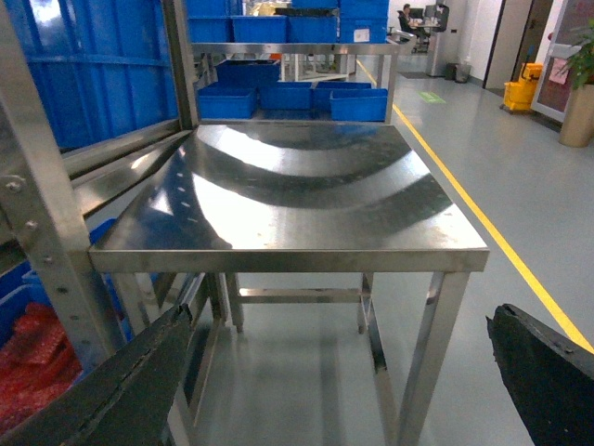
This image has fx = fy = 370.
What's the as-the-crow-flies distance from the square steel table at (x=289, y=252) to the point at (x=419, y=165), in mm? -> Straight line: 406 millimeters.
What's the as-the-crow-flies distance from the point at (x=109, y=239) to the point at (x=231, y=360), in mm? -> Straight line: 918 millimeters.
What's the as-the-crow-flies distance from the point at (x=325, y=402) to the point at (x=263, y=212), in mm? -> Straight line: 818 millimeters.
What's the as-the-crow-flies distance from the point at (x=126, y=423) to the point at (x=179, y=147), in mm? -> Straight line: 880 millimeters.
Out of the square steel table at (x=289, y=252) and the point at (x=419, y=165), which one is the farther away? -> The point at (x=419, y=165), by depth.
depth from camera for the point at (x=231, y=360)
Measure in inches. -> Estimated at 52.1 inches.
